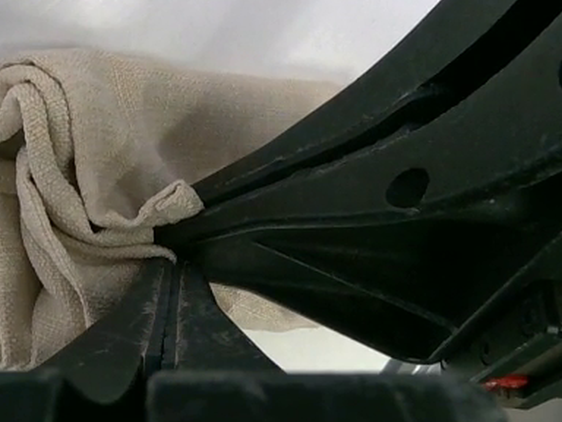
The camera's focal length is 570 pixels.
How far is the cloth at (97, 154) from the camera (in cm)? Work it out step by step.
Actual span ~ 5.5 cm
Edges: (6, 64), (166, 223)
Span in pixels = sqrt((166 - 6)**2 + (223 - 64)**2) = 226 px
Distance = focal length * actual span / span in pixels = 570 * 5.5 / 226 = 13.9 cm
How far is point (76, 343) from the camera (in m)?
0.09
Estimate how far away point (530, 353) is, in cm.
11.2
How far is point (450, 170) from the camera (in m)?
0.09
